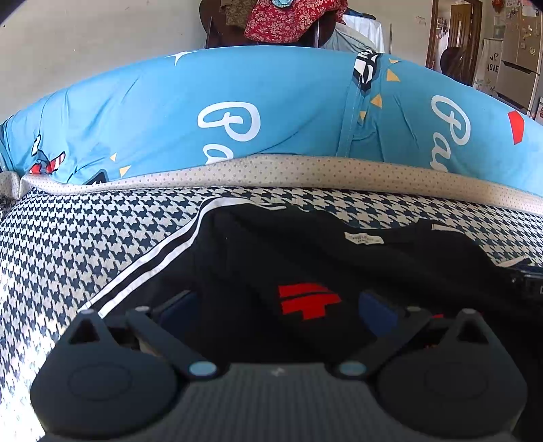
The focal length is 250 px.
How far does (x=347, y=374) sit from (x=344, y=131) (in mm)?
301

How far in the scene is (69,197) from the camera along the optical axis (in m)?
0.310

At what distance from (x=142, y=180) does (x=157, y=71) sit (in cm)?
15.7

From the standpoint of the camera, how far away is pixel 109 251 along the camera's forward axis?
0.238 m

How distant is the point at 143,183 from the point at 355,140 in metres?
0.293

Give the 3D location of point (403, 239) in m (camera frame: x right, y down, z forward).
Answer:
(0.131, 0.005, 0.241)

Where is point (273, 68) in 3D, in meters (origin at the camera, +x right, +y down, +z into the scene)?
(-0.005, -0.208, 0.269)

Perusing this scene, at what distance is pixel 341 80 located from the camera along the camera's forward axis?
27.0 centimetres

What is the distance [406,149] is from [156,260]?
0.338 meters

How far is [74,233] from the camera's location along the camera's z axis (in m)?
0.253

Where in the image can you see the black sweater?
[258, 259]

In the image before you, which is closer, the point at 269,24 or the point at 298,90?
the point at 298,90

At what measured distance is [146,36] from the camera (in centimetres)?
69.9

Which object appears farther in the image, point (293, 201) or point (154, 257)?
point (293, 201)

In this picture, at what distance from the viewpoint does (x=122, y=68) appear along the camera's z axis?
0.884 ft

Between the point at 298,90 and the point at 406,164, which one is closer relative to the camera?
the point at 298,90

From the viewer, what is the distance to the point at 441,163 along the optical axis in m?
0.309

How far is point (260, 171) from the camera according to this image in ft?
1.018
